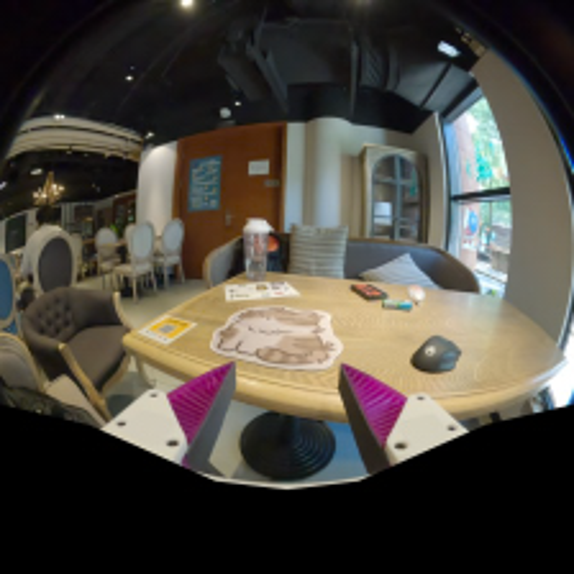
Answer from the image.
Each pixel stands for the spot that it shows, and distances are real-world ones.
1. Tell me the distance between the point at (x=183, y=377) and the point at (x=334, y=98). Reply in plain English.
approx 3.18 m
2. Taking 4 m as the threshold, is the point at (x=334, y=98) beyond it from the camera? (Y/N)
N.
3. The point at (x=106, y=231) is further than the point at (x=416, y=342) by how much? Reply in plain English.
By about 2.28 m.
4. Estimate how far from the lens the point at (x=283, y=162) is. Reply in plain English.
About 2.78 m.
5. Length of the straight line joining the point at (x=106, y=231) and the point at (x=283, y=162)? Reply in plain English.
Around 3.03 m, point to point.
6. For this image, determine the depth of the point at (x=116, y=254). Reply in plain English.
It's 2.83 m away.
